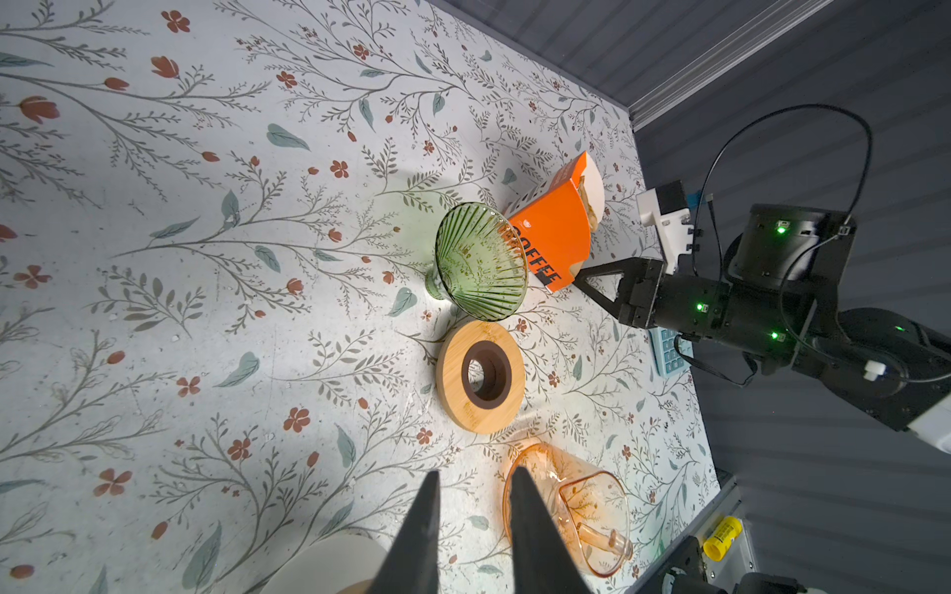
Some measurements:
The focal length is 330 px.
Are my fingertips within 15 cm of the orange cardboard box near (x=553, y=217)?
no
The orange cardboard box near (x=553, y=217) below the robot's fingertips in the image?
no
